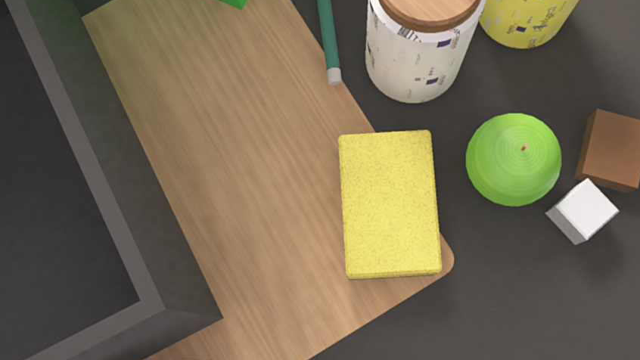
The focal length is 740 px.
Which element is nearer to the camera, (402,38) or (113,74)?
(402,38)

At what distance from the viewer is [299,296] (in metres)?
0.533

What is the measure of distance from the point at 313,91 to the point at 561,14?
0.610 feet

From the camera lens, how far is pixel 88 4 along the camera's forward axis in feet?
1.930

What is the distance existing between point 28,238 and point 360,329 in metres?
0.252

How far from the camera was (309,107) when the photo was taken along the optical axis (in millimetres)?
562

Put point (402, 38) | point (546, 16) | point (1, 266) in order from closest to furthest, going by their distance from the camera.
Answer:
1. point (402, 38)
2. point (546, 16)
3. point (1, 266)

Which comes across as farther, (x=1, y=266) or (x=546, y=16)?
(x=1, y=266)

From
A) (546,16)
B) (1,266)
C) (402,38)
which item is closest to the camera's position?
(402,38)

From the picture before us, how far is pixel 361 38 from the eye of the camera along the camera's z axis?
573 millimetres

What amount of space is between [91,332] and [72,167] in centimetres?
22.2

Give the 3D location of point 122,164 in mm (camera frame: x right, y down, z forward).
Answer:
(-118, -9, 447)

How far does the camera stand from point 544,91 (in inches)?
21.96

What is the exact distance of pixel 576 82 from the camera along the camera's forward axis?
21.98 inches

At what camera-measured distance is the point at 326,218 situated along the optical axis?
0.544m

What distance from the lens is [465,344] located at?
1.711 feet

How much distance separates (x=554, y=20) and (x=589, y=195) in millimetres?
124

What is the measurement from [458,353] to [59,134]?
1.105 ft

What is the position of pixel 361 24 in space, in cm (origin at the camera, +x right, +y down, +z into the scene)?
(3.3, -12.1, 57.5)

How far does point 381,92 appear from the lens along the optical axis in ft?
1.847

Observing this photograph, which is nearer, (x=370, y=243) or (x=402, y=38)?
(x=402, y=38)

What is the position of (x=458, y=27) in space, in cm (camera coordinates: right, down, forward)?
(8.2, -9.0, 43.9)

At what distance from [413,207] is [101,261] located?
22.9cm
